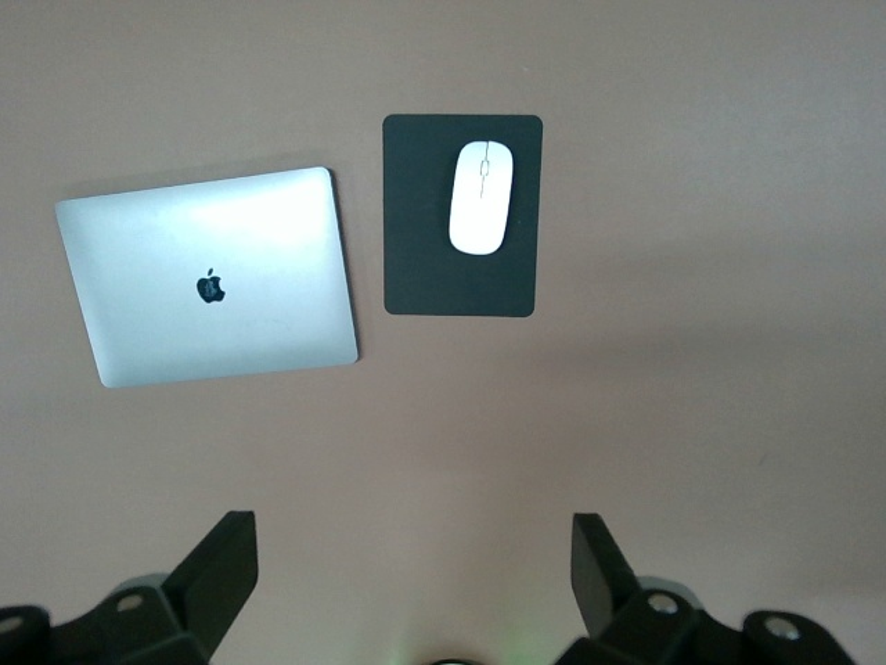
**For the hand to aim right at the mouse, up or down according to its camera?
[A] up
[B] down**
[A] up

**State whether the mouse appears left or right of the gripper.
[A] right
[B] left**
[A] right

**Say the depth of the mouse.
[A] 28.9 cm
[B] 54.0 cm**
[B] 54.0 cm

